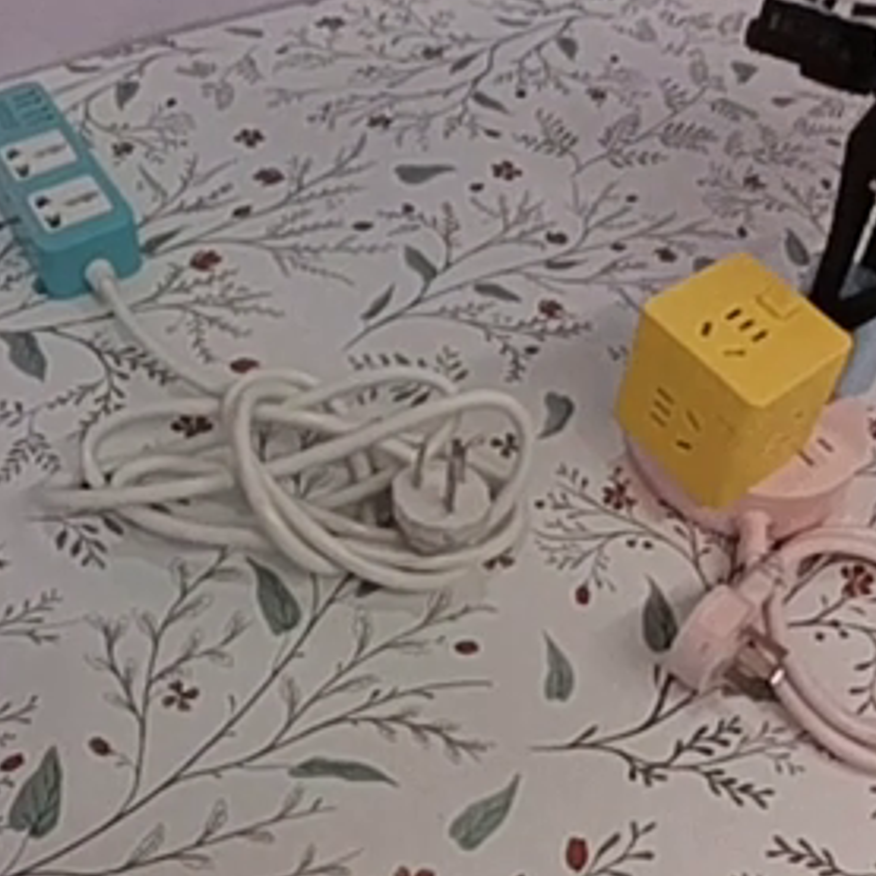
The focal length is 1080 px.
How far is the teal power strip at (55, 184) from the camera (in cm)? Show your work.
Real size ~ 5.5 cm
Opposite edges: (1, 216), (97, 161)
Size in pixels = sqrt((97 - 1)**2 + (216 - 161)**2) = 111 px
Distance = focal length * real size / size in pixels = 1080 * 5.5 / 111 = 53.5 cm
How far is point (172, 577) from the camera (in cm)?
39.6
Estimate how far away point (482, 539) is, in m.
0.390
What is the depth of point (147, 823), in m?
0.332
